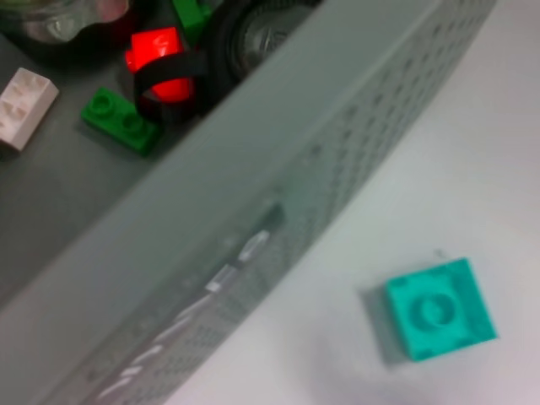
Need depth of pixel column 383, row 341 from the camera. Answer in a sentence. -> Looking through the camera, pixel column 383, row 341 is about 20.2 centimetres away.
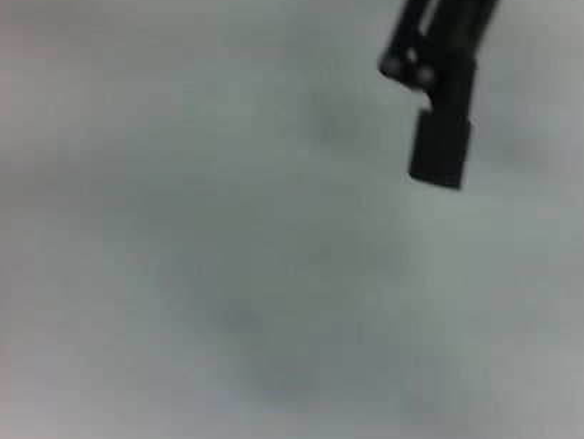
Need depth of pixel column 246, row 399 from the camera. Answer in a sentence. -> Looking through the camera, pixel column 246, row 399 is about 26.0 centimetres away.
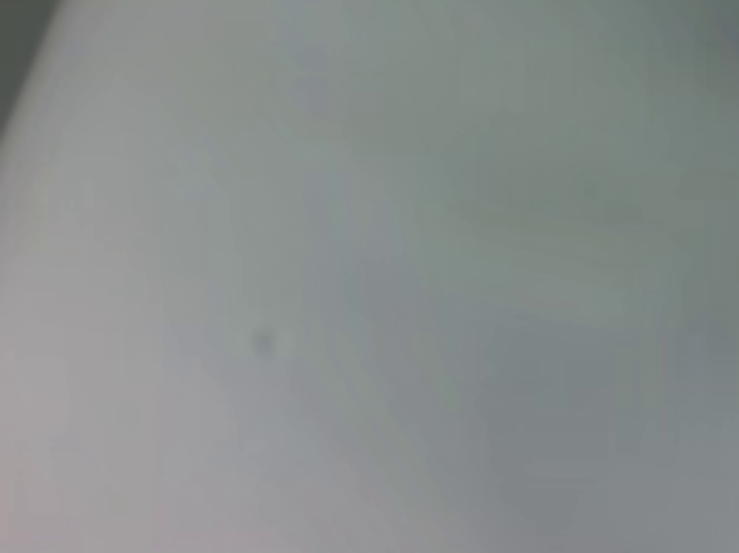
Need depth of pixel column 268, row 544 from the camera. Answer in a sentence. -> Looking through the camera, pixel column 268, row 544 is about 20.0 centimetres away.
